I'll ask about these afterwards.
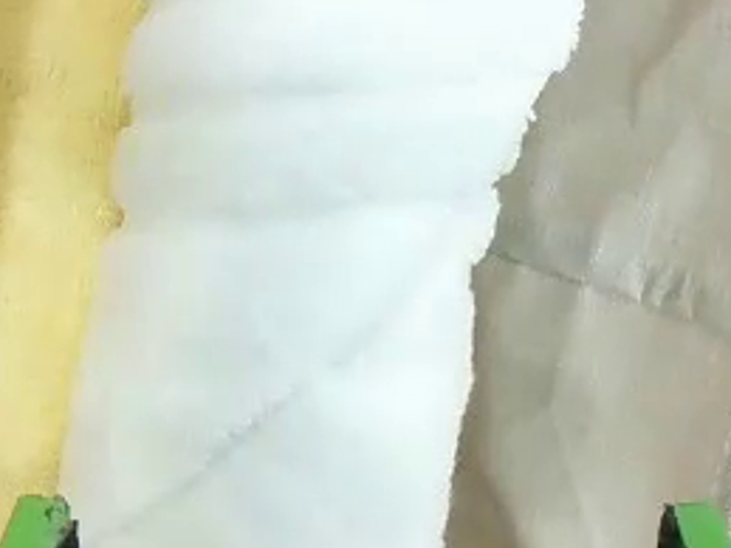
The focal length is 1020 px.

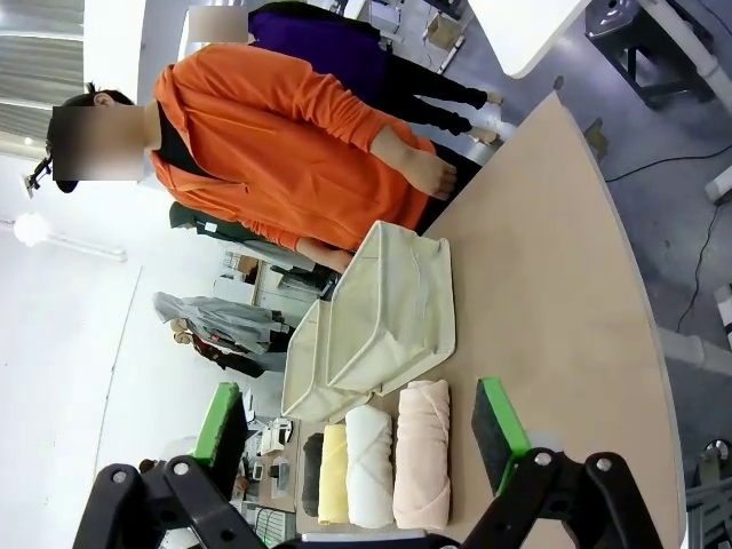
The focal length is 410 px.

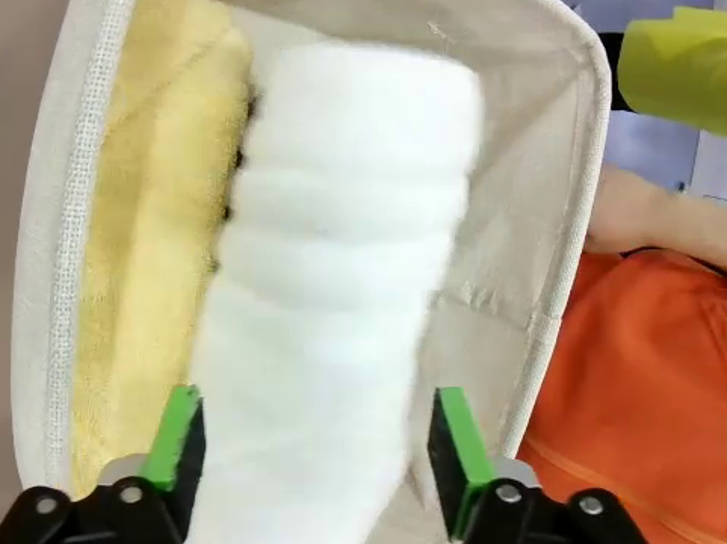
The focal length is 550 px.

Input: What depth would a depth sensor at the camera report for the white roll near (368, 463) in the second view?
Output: 26.1 in
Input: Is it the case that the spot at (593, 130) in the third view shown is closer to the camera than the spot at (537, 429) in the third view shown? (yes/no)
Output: yes
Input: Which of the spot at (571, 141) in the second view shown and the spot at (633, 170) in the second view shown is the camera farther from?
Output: the spot at (633, 170) in the second view shown
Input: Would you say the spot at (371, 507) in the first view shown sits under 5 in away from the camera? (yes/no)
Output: no
